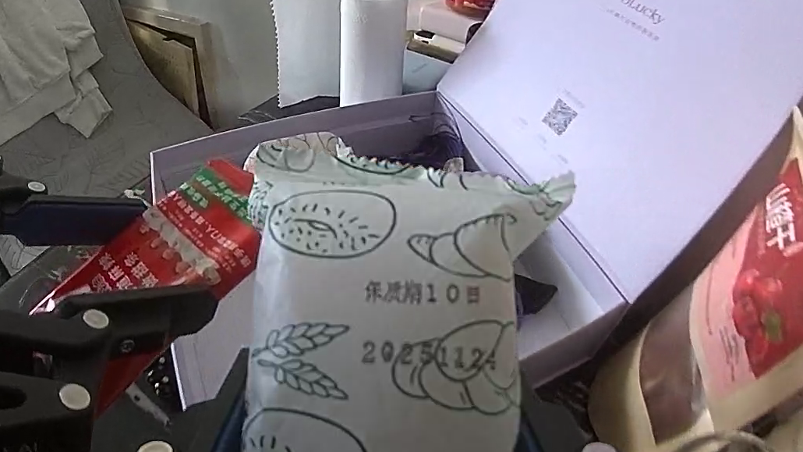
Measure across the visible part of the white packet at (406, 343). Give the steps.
Real span ≈ 5.2 cm
Opposite edges: (253, 321), (517, 359)
Span in pixels = √((517 − 253)² + (359 − 321)²) = 267 px
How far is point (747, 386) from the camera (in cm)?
12.8
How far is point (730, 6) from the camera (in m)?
0.192
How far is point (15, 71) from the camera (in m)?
0.650
